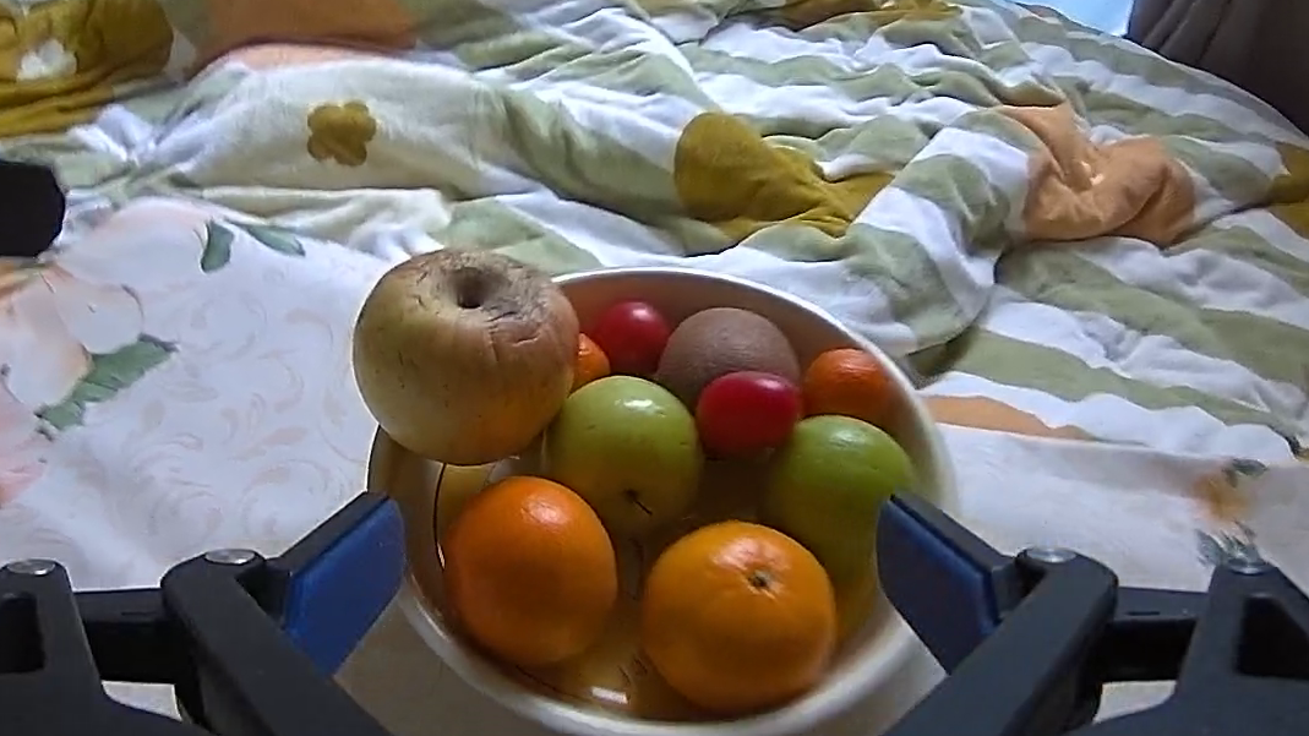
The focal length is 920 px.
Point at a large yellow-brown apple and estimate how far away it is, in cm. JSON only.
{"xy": [468, 342], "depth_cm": 26.0}
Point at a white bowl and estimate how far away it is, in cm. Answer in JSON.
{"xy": [882, 647], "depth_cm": 25.0}
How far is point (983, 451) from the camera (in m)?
0.363
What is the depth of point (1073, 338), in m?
0.674
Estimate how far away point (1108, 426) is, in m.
0.547
